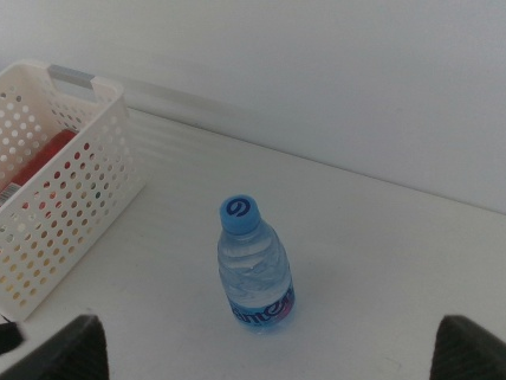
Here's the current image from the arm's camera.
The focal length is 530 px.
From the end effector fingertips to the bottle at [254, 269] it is 334 mm.
